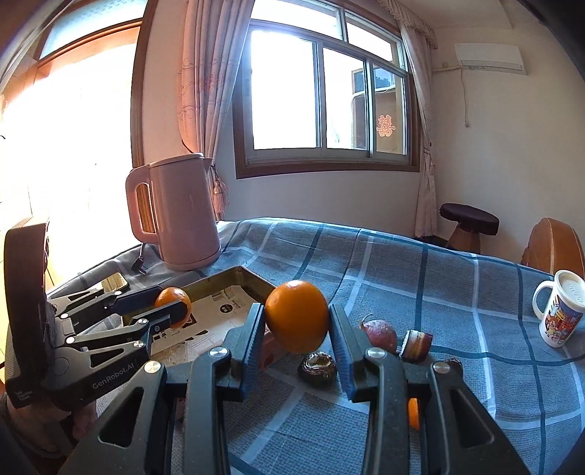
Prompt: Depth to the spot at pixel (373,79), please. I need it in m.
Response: 1.389 m

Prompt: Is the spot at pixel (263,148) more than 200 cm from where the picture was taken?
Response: no

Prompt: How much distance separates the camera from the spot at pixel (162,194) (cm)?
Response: 36.8 cm

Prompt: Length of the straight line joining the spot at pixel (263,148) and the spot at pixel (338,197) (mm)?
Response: 638 mm

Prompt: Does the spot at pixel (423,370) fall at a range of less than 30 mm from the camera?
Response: no

